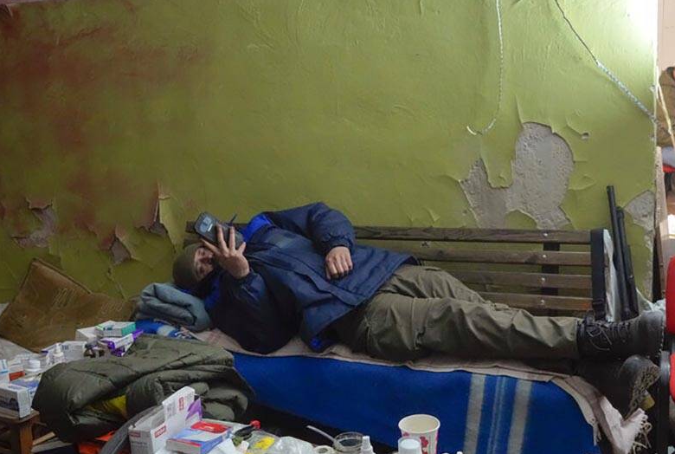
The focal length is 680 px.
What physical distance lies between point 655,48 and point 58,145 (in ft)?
10.5

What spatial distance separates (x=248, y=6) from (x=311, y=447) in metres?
2.35

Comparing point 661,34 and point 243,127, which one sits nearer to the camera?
point 243,127

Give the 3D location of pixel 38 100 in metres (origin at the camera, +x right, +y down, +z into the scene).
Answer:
(-1.70, -0.71, 4.10)

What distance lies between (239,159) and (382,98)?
0.84 m

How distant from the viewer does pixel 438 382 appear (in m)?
2.40

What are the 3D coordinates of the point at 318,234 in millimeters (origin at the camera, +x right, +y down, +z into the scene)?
(-78, 34, 2980)

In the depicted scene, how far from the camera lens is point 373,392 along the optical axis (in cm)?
251

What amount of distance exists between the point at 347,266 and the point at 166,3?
180 centimetres

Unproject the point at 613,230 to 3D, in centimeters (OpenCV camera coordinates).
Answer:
(114, 2, 274)

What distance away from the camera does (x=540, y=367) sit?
2323 millimetres

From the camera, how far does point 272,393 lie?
8.85ft

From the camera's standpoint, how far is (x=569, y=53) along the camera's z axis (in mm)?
2801

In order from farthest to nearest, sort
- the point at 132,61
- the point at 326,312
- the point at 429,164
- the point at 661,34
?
the point at 661,34
the point at 132,61
the point at 429,164
the point at 326,312

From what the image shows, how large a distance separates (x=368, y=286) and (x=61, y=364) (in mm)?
1128

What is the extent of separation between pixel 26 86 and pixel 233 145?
1445mm

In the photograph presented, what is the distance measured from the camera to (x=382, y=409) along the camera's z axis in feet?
8.20

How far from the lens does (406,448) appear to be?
4.86 feet

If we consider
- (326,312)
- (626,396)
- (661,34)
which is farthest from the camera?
(661,34)

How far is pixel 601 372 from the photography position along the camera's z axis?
7.12 ft

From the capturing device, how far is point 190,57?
3607 mm

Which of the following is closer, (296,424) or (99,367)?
(99,367)

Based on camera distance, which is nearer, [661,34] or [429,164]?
[429,164]
